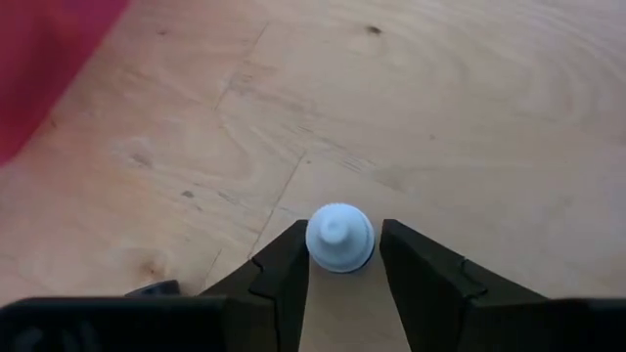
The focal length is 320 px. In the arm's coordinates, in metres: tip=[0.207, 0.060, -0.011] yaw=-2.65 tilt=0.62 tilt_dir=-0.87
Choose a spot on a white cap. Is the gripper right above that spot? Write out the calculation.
White cap: pixel (340, 236)
Spot straight below the gripper: (344, 230)
Offset right in the picture ~ -0.001 m
Offset up in the picture ~ -0.003 m
Picture right, in the arm's axes = (cos(yaw), sin(yaw)) = (cos(-2.65), sin(-2.65)) = (-0.882, -0.472)
Picture up, in the arm's axes = (-sin(yaw), cos(yaw)) = (0.472, -0.882)
Move = offset right * picture right + offset up * picture up = -0.001 * (-0.882, -0.472) + (-0.003) * (0.472, -0.882) = (-0.001, 0.003) m
New position = tip + move = (0.207, 0.060) + (-0.001, 0.003) = (0.206, 0.063) m
Length of the move = sqrt((-0.001)**2 + 0.003**2) = 0.003 m
Lined up (within 0.02 m)? 0.003 < 0.02, so yes
